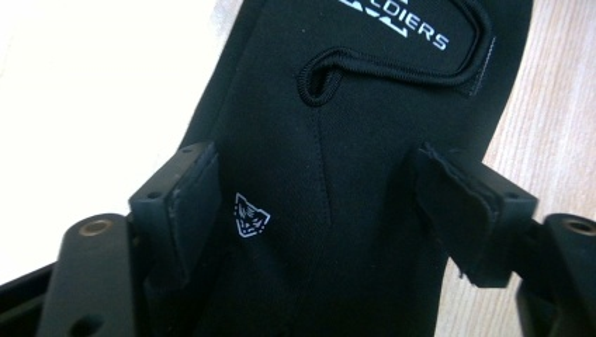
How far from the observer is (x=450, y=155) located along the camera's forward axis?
3.13 inches

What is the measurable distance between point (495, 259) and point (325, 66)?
2.42 inches

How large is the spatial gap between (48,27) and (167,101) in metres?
0.051

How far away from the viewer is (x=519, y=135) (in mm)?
124

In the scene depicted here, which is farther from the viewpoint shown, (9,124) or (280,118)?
(9,124)

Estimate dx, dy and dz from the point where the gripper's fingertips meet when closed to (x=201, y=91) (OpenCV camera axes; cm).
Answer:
(-4.6, -3.1, 0.3)

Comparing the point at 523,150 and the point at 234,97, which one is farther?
the point at 523,150

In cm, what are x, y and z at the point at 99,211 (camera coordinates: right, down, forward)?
(-7.1, 1.5, 10.7)

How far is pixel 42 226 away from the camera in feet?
0.345

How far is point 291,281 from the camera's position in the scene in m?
0.085

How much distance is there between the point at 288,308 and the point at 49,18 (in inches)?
5.22

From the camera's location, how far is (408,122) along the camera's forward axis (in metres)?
0.090

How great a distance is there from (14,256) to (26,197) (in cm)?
2.0

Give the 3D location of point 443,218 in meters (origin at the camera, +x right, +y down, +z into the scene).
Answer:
(0.036, 0.012, 0.076)

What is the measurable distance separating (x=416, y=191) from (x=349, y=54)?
4.4 cm

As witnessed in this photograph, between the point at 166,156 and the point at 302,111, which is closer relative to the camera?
the point at 302,111

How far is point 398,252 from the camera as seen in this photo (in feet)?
0.294

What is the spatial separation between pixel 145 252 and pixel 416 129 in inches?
3.09

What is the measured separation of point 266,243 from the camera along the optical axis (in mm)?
85

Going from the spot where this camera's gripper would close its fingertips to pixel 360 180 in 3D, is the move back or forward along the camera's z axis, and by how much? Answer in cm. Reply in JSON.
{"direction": "back", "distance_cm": 2.4}

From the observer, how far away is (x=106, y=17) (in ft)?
0.373

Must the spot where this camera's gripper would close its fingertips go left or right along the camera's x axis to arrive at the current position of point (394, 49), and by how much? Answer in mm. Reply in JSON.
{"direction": "right", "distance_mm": 17}

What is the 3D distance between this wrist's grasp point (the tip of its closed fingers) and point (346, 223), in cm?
2.9

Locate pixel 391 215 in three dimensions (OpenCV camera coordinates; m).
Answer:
(0.027, 0.014, 0.089)

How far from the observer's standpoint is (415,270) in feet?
0.300
